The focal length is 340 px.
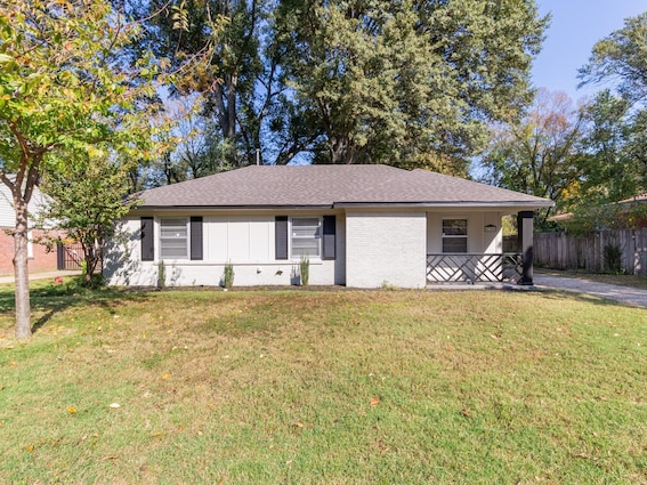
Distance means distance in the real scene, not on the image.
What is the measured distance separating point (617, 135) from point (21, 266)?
81.9ft

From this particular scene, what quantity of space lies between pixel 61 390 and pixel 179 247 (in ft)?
24.9

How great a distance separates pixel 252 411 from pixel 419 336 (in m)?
3.13

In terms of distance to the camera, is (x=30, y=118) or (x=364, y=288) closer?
(x=30, y=118)

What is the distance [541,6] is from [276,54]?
14.0m

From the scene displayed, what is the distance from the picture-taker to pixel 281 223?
10.9 metres

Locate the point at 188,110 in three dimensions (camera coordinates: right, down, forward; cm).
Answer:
(-263, -260, 665)

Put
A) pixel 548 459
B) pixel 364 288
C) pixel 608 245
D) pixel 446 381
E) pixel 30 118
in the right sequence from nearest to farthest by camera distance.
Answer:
pixel 548 459 < pixel 446 381 < pixel 30 118 < pixel 364 288 < pixel 608 245

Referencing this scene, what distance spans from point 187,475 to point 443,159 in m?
18.3

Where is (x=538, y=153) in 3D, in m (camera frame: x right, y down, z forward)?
(15.97, -6.62, 24.51)

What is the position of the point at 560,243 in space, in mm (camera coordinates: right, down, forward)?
(11699, 50, 16207)

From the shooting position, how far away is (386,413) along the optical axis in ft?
11.0

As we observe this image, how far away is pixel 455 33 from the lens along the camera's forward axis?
15.5 meters

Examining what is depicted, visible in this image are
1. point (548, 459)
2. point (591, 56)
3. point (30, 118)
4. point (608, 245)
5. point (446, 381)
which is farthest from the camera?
point (591, 56)

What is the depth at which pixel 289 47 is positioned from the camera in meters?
18.7

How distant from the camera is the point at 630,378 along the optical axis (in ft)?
13.0

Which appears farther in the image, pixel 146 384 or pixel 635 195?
pixel 635 195

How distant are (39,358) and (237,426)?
3.64 meters

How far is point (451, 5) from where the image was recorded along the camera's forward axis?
1451 cm

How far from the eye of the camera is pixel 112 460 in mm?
2762

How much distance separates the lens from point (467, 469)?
8.45 feet

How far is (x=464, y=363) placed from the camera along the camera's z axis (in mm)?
4490
